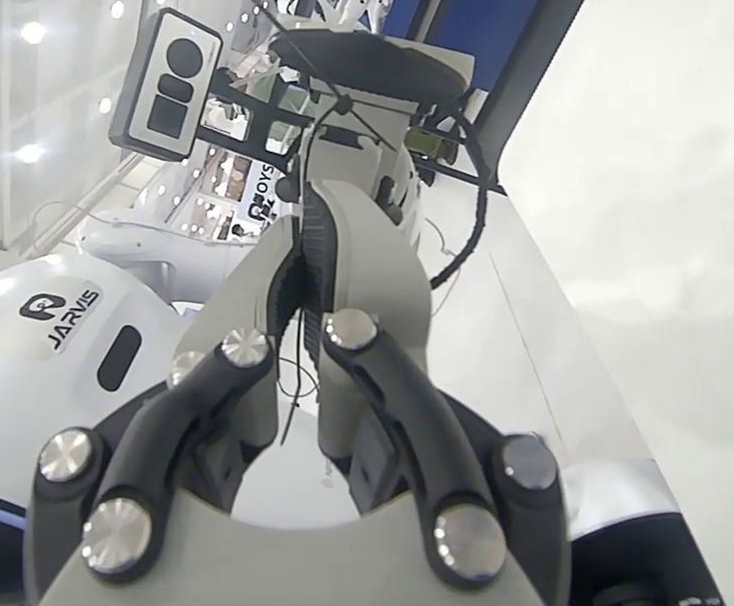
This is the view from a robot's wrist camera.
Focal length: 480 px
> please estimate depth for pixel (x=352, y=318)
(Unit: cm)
approximately 9.3cm
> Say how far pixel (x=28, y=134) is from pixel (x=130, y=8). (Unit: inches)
approximately 81.7in
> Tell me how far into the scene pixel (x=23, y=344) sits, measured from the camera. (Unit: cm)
approximately 34.1cm
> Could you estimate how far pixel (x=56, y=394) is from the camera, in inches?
approximately 13.3in
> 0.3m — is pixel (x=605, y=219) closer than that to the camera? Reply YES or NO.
NO
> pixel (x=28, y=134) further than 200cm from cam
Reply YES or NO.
YES
